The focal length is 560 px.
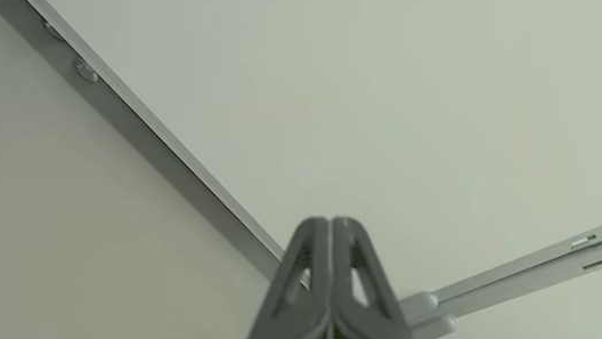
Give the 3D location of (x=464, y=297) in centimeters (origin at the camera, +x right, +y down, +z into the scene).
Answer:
(27.0, 21.1, 90.1)

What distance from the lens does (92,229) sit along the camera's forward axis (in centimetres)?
68.9

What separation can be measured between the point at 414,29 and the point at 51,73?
0.472 m

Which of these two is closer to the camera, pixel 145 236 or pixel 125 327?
pixel 125 327

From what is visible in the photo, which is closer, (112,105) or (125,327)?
(125,327)

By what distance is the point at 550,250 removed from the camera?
83.0 centimetres

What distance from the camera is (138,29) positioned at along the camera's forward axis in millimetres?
694

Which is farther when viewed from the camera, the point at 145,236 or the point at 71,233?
the point at 145,236

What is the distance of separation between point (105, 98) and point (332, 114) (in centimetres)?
33.2

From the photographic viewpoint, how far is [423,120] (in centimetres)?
72.5

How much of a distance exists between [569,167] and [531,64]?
6.59 inches

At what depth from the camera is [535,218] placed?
2.610ft

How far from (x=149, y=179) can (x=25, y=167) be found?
0.194 meters

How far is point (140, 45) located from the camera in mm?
706

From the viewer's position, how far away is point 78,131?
74.0 centimetres

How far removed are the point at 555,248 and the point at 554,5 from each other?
14.81 inches

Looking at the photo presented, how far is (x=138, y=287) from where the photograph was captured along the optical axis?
0.705 meters

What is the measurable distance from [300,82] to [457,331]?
53.2cm

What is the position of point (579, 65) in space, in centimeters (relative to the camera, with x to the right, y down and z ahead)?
(33.2, -12.3, 66.3)

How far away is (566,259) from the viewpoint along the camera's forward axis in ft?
2.751

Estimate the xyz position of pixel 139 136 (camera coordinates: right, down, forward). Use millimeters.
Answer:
(-238, -48, 841)
